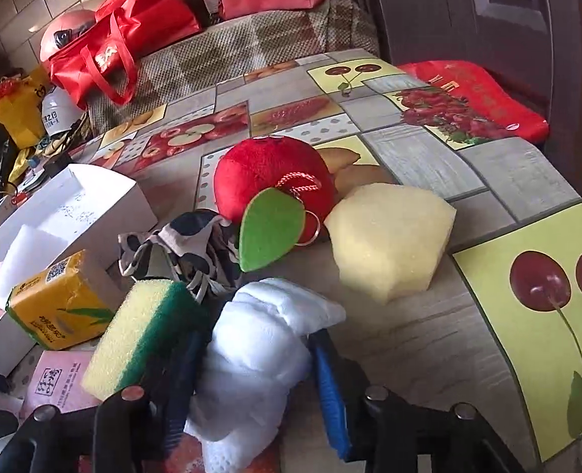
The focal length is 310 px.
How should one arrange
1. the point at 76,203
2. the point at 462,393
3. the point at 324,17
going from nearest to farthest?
the point at 462,393 < the point at 76,203 < the point at 324,17

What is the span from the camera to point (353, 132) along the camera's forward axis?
10.78 inches

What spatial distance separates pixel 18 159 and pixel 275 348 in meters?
1.143

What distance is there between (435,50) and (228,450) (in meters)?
0.812

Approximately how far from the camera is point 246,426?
0.090 meters

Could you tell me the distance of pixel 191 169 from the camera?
0.305m

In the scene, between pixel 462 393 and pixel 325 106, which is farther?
pixel 325 106

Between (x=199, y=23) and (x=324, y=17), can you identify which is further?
(x=199, y=23)

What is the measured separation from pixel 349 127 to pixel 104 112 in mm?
693

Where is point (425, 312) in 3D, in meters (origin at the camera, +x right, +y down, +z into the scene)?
(0.065, 0.035, 0.134)

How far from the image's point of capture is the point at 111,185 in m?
0.262

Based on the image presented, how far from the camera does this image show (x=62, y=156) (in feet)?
1.581

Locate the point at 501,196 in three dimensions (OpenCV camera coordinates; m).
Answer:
(0.139, -0.028, 0.168)

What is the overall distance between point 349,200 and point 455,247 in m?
0.066

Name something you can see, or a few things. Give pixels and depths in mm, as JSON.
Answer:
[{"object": "pale yellow sponge", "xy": [389, 236], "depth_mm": 137}, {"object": "yellow tissue pack", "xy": [62, 306], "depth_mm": 144}, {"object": "helmet", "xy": [67, 28], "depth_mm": 557}, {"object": "patterned cloth", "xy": [188, 251], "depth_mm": 142}, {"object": "yellow-green sponge", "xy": [145, 331], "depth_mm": 105}, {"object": "red plush apple", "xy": [273, 181], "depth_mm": 150}]

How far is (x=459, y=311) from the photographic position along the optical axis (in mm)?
128

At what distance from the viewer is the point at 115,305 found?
0.536 ft

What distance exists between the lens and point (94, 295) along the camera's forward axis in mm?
149
